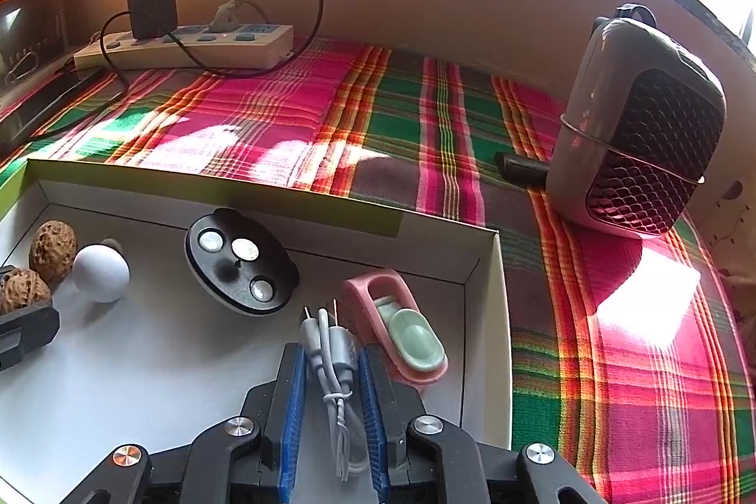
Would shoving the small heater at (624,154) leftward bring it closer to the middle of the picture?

Yes

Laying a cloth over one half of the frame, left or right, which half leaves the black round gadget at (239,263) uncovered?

Right

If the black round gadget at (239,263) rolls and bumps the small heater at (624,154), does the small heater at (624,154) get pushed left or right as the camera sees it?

Right

